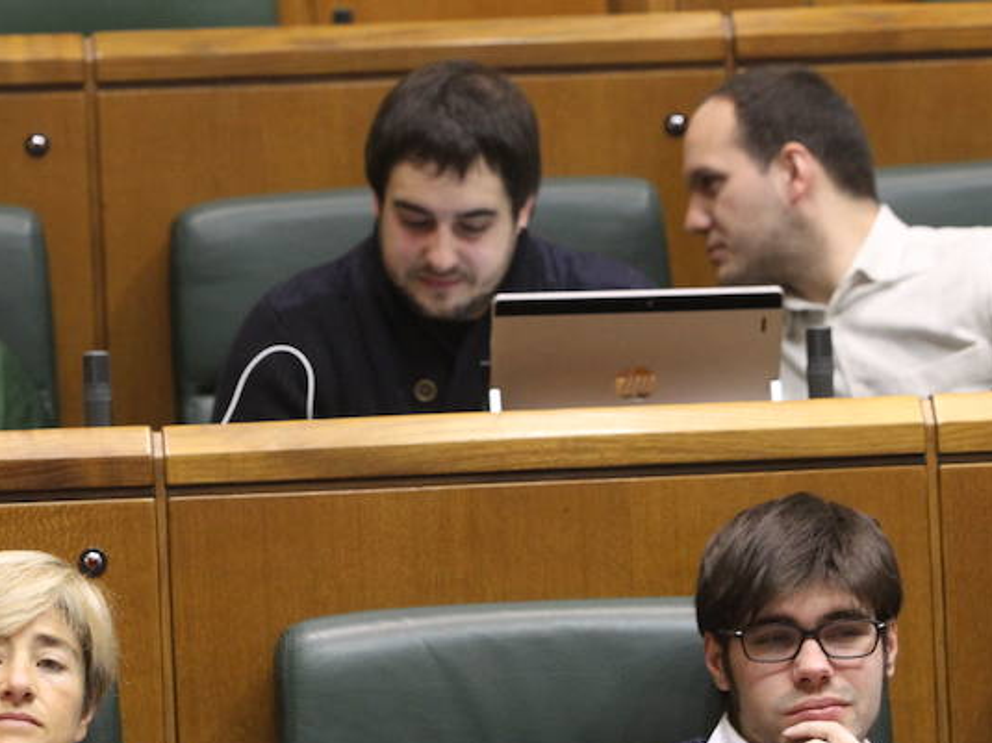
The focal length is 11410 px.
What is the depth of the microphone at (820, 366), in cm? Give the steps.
Opposite edges: (819, 327), (821, 398)
Actual span parallel to the image plane ≈ 6.2 cm
Apparent span = sqrt((821 - 819)^2 + (398 - 327)^2) = 71 px
Distance = focal length * actual span / apparent span = 11410 * 6.2 / 71 = 996.4 cm
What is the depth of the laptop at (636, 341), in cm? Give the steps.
Opposite edges: (489, 354), (782, 343)
Actual span parallel to the image plane ≈ 24.9 cm
Apparent span = sqrt((782 - 489)^2 + (354 - 343)^2) = 293 px
Distance = focal length * actual span / apparent span = 11410 * 24.9 / 293 = 969.7 cm
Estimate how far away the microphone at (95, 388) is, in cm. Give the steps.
Opposite edges: (96, 349), (98, 427)
Actual span parallel to the image plane ≈ 6.6 cm
Apparent span = sqrt((98 - 96)^2 + (427 - 349)^2) = 78 px
Distance = focal length * actual span / apparent span = 11410 * 6.6 / 78 = 965.5 cm
